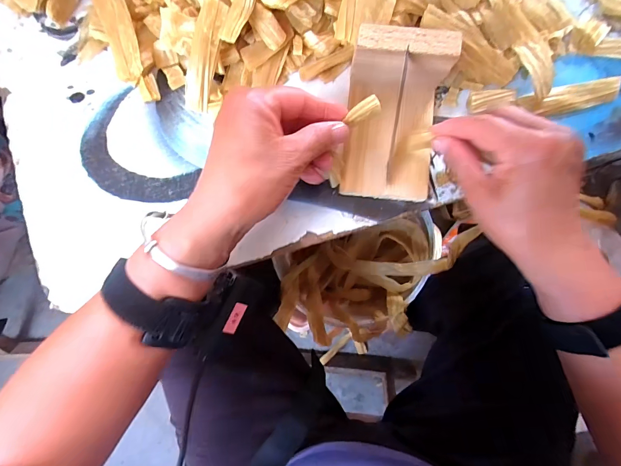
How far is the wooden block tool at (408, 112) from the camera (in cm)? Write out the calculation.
Opposite edges: (409, 27), (390, 199)
Real size across the view ≈ 13.5 cm
Apparent size = √((409 - 390)² + (199 - 27)²) = 173 px
Focal length ≈ 340 px
Distance = focal length · real size / apparent size = 340 · 13.5 / 173 = 26.5 cm
